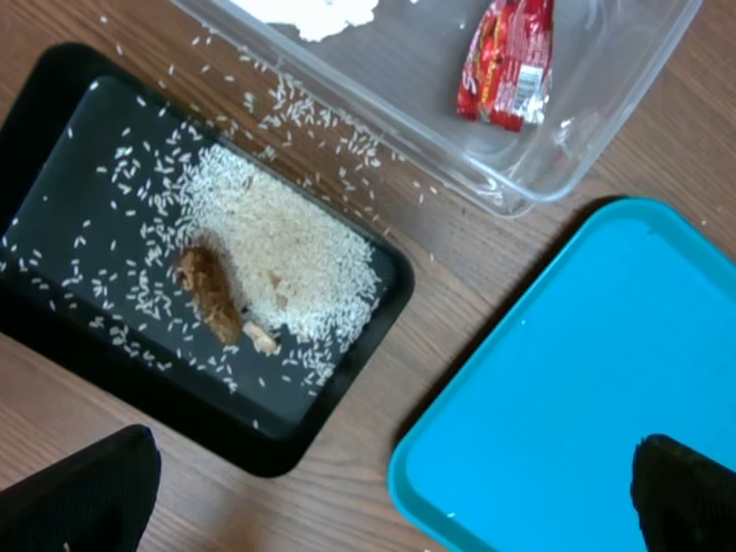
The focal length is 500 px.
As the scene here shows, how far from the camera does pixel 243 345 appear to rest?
14.63 inches

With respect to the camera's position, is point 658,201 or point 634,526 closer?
point 658,201

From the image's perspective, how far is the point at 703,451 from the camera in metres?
0.385

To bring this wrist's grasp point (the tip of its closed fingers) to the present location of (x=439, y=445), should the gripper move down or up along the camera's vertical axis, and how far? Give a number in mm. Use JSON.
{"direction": "down", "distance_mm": 98}

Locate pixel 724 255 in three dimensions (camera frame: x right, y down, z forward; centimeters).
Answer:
(26.2, -1.5, 34.7)

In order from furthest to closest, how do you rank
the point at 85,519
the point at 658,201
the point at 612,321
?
1. the point at 612,321
2. the point at 658,201
3. the point at 85,519

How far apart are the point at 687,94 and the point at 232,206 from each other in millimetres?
338

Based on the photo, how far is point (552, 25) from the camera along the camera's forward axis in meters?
0.315

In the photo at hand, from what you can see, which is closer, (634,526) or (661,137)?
(661,137)

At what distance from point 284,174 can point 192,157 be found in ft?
0.206

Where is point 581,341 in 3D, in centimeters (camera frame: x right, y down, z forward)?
(16.4, 5.0, 37.1)

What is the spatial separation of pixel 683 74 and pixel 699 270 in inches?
5.73

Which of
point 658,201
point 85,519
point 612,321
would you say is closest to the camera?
point 85,519

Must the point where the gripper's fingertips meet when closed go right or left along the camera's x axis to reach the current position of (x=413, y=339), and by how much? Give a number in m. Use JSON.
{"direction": "right", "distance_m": 0.029}

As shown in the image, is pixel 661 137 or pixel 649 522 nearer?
pixel 649 522

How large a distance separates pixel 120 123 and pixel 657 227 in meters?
0.388

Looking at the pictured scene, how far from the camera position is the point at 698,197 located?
357 millimetres

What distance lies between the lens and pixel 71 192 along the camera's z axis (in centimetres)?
35.6

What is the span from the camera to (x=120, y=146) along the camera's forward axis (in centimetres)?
35.0

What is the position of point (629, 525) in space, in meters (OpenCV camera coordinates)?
(0.216, 0.206, 0.394)

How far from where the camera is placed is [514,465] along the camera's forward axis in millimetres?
386

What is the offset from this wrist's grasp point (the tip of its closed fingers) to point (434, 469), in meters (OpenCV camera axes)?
(0.047, 0.118, 0.292)

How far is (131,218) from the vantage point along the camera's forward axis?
1.173 feet

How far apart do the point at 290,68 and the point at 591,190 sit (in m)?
0.232

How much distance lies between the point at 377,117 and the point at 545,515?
33.8 centimetres

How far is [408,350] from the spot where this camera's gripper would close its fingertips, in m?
0.282

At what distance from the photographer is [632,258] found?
0.362 m
